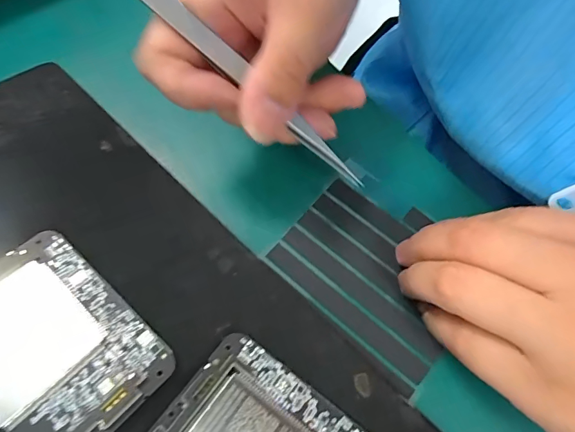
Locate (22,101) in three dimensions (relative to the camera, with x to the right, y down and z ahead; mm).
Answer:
(-121, -52, 187)

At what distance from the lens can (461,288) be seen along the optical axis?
5.63 inches

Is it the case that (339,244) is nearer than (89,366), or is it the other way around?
(89,366)

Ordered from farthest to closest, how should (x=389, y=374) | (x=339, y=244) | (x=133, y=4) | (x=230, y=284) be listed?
(x=133, y=4), (x=339, y=244), (x=389, y=374), (x=230, y=284)

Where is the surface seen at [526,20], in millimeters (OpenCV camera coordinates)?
(98, -80, 167)

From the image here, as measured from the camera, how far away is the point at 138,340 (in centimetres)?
13.8

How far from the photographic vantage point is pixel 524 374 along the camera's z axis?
0.441ft

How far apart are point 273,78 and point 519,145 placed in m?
0.110

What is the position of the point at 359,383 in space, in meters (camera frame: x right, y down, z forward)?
(0.025, 0.058, 0.143)

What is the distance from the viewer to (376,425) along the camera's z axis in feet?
0.445

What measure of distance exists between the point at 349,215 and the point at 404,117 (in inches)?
4.32

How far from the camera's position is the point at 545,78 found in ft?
0.546

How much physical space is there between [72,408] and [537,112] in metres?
0.204

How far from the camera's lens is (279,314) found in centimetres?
15.1

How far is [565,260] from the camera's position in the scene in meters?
0.131

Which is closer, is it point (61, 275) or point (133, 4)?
point (61, 275)

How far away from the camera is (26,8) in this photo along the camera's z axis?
0.276 metres

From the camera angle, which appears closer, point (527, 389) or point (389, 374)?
point (527, 389)

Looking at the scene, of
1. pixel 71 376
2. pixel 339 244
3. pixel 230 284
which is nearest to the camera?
pixel 71 376

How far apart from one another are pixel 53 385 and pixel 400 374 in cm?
13.6

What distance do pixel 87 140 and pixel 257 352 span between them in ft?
0.392

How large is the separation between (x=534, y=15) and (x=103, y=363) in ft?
0.679

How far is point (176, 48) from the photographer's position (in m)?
0.161
